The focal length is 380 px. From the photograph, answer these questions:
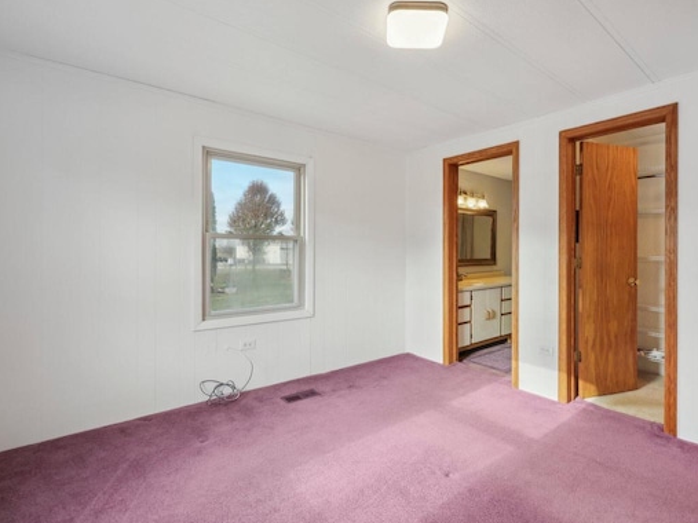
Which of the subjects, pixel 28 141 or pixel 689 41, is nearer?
pixel 689 41

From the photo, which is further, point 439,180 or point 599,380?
point 439,180

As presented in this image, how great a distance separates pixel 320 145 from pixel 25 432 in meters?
3.03

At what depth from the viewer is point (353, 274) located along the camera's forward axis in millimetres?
4066

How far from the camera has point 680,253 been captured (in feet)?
7.65

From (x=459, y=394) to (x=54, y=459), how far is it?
276 centimetres

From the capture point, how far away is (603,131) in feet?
9.01

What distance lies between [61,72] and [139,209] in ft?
3.11

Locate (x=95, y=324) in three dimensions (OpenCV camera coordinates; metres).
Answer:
(-1.68, 0.42, 2.74)

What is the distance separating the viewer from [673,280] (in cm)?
236

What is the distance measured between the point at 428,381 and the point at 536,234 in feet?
5.42

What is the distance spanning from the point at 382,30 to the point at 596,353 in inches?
117

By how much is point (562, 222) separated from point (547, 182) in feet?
1.24

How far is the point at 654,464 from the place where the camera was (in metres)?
2.07

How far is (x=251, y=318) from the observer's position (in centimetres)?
339

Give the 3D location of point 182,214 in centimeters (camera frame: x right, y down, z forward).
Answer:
(-126, -37, 306)

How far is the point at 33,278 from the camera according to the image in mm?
2556

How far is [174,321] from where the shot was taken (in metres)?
3.04

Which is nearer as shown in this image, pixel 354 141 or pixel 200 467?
pixel 200 467

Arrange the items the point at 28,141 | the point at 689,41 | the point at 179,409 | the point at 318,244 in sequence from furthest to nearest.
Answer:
the point at 318,244 > the point at 179,409 > the point at 28,141 > the point at 689,41

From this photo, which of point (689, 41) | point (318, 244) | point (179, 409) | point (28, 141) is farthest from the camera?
point (318, 244)

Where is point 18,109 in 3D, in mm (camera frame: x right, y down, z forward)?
(-1985, -926, 2497)

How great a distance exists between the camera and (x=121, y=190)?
282 cm
